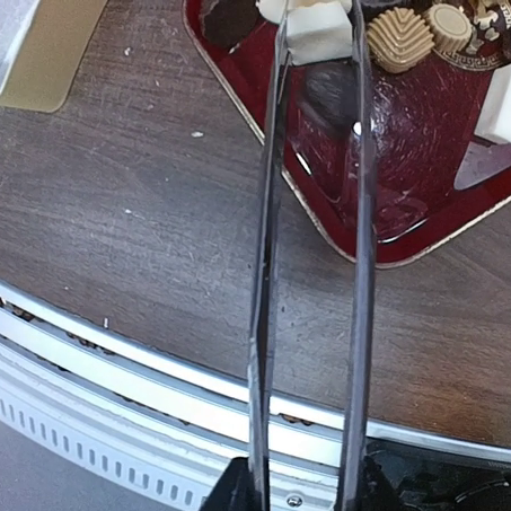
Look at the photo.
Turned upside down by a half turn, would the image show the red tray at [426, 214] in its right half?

no

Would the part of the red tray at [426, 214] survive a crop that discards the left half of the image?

yes

